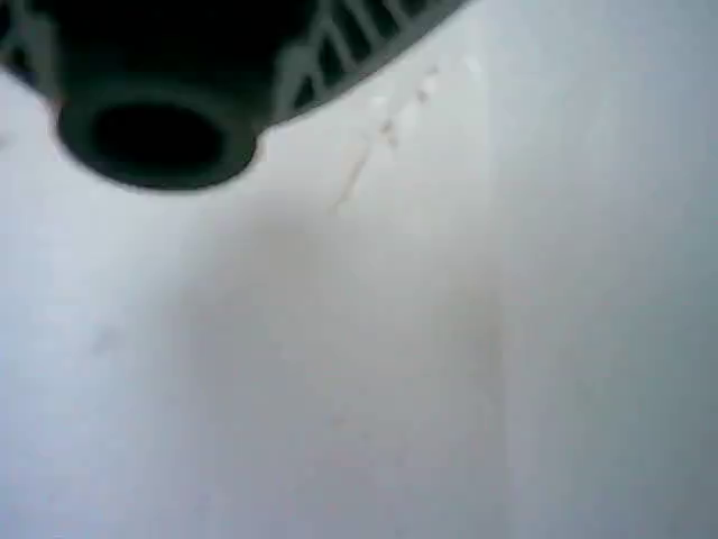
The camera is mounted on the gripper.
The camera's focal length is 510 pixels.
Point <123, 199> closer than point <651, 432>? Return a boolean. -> true
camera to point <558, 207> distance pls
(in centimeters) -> about 18.1 cm
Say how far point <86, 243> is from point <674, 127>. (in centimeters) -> about 20.7 cm
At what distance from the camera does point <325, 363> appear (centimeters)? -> about 18.6 cm
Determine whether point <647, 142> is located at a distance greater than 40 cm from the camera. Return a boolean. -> false
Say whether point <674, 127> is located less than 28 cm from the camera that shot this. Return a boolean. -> true
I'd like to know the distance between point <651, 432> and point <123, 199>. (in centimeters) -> about 21.4 cm
